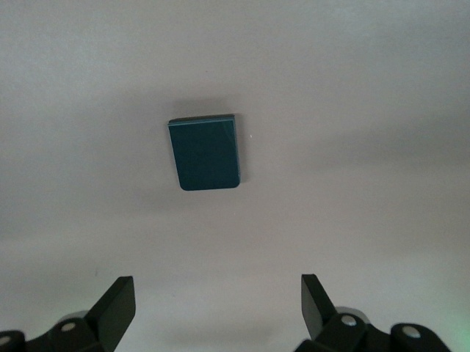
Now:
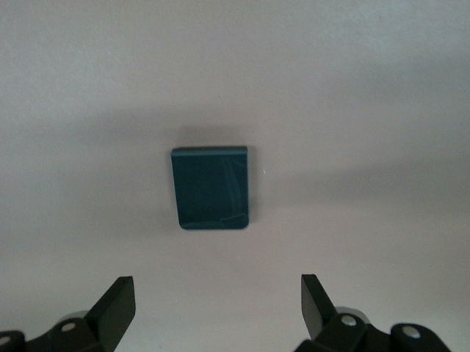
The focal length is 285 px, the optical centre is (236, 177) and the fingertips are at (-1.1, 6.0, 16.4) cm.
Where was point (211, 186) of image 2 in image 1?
[205, 151]
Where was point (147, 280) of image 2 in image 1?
[156, 238]
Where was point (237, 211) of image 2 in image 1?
[229, 172]
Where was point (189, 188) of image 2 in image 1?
[185, 153]
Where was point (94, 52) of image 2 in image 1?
[95, 39]
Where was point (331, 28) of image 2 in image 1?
[301, 4]
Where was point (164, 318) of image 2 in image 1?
[174, 271]
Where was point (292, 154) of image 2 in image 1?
[275, 119]
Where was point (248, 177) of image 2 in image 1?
[237, 141]
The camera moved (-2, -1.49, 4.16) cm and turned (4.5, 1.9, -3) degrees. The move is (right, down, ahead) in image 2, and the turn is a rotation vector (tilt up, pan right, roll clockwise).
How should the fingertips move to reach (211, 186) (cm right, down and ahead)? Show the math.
Match in image 1: (205, 151)
Lens distortion: small
With the camera's turn undone = (205, 151) rotated by (-4.5, -1.9, 3) degrees = (196, 172)
Parallax in x = 196 - 211 = -15 px
Pixels from centre = 196 - 236 = -40 px
Depth = (focal length * move right - pixels from centre * move ahead) / parallax = (285 * (-2) - (-40) * 4.16) / (-15) = (-570 - (-166.4)) / (-15) = -403.6 / (-15) = 26.9 cm
Right of the camera = (x - centre x) * depth / focal length = (211 - 236) * 26.9 / 285 = -2.4 cm
Down from the camera = (y - centre y) * depth / focal length = (186 - 177) * 26.9 / 285 = 0.8 cm
From the fingertips = (right, down, depth) - fingertips = (-2.4, 0.8, 26.9) - (-1.1, 6.0, 16.4) = (-1.3, -5.2, 10.5) cm
Between the fingers? no
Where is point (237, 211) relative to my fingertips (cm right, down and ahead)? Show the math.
Match in image 1: (229, 172)
Lens distortion: small
With the camera's turn undone = (229, 172) rotated by (-4.5, -1.9, 3) degrees = (219, 194)
Parallax in x = 219 - 237 = -18 px
Pixels from centre = 219 - 236 = -17 px
Depth = (focal length * move right - pixels from centre * move ahead) / parallax = (285 * (-2) - (-17) * 4.16) / (-18) = (-570 - (-70.72)) / (-18) = -499.28 / (-18) = 27.7 cm
Right of the camera = (x - centre x) * depth / focal length = (237 - 236) * 27.7 / 285 = 0.1 cm
Down from the camera = (y - centre y) * depth / focal length = (211 - 177) * 27.7 / 285 = 3.3 cm
From the fingertips = (right, down, depth) - fingertips = (0.1, 3.3, 27.7) - (-1.1, 6.0, 16.4) = (1.2, -2.7, 11.3) cm
Between the fingers? no
